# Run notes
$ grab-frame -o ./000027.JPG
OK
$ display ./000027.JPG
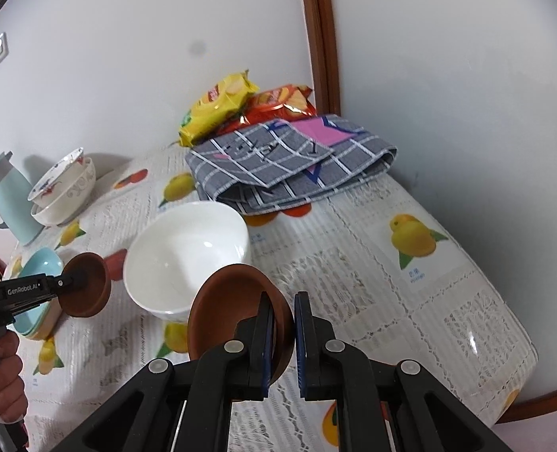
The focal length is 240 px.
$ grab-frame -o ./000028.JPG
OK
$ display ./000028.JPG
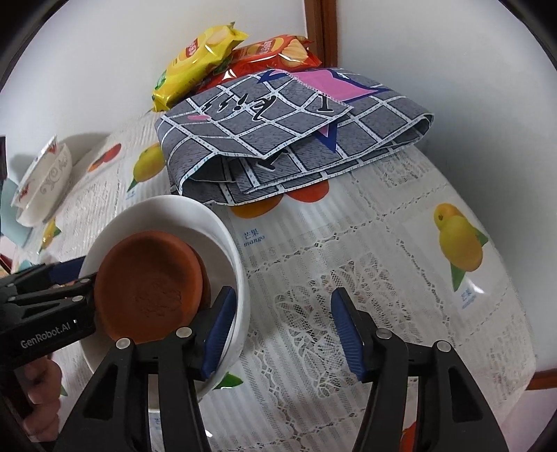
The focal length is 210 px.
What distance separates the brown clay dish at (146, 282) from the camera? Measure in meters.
0.111 m
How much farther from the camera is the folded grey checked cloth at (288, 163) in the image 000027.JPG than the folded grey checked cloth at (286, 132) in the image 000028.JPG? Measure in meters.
0.145 m
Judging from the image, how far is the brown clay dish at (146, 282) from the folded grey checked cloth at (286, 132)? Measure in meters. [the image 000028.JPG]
0.154 m
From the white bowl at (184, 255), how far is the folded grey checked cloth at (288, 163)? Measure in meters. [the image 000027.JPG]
0.171 m
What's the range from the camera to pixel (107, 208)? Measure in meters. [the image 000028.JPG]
0.199 m
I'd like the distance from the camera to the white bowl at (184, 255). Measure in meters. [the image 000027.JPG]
0.245 m
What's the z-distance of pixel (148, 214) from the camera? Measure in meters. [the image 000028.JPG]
0.117 m
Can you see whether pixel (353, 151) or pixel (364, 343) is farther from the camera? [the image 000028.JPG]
pixel (353, 151)
